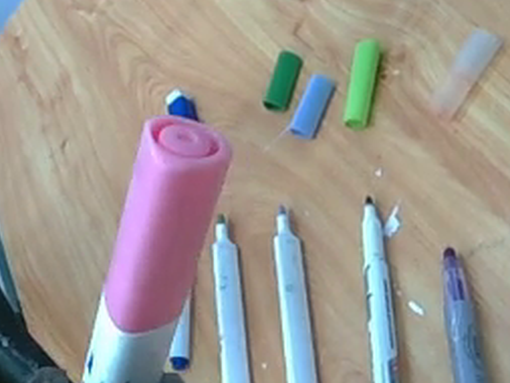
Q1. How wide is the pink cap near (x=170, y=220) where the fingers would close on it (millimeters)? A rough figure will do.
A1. 12 millimetres

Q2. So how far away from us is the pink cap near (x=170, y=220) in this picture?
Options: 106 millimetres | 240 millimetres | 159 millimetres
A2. 106 millimetres

